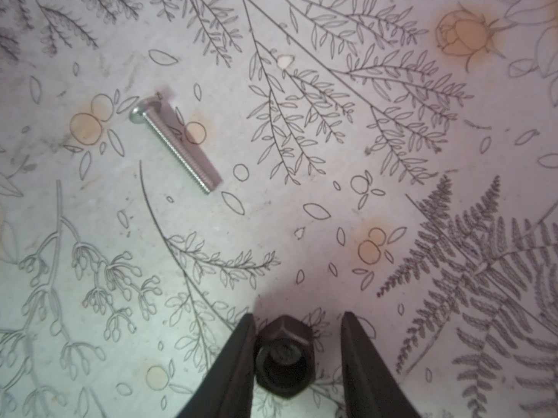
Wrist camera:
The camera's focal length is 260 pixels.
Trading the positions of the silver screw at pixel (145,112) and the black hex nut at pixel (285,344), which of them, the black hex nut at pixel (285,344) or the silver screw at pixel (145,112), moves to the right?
the silver screw
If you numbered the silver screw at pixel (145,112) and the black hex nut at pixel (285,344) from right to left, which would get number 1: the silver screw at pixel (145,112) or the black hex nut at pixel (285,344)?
the black hex nut
